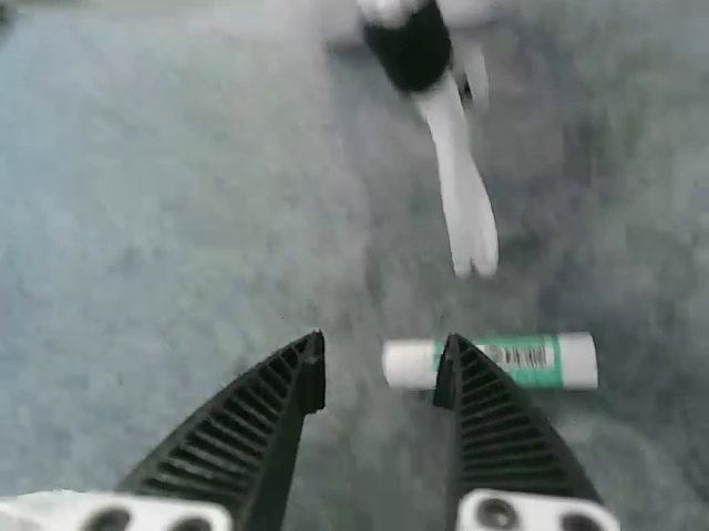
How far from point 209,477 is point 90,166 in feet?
1.241

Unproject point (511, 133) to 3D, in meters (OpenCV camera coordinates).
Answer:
(0.072, -0.065, 0.245)

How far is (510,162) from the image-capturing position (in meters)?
0.240

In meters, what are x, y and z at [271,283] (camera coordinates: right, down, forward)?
(-0.050, 0.010, 0.272)

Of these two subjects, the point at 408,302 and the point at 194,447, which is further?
the point at 408,302

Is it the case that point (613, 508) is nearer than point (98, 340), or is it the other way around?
point (613, 508)

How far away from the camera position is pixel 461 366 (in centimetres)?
12.2

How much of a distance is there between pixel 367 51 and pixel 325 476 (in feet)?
0.764

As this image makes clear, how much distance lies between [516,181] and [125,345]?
0.799 feet

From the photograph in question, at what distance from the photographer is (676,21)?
0.762ft

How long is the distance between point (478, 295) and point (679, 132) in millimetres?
111

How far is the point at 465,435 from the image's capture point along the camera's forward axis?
0.096 meters

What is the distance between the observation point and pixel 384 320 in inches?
9.40

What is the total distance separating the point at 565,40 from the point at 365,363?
18.9 centimetres

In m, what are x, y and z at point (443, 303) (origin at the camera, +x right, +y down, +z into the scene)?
(0.037, 0.017, 0.230)

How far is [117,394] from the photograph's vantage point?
293 mm

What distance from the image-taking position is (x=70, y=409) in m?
0.305

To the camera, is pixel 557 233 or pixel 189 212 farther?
pixel 189 212

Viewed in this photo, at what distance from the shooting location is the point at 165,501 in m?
0.075

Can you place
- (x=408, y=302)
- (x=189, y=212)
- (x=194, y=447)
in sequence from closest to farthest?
(x=194, y=447) < (x=408, y=302) < (x=189, y=212)

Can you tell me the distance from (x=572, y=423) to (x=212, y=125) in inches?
11.41

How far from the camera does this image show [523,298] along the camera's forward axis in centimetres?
21.8

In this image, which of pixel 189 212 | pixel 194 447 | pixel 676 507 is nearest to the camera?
pixel 194 447
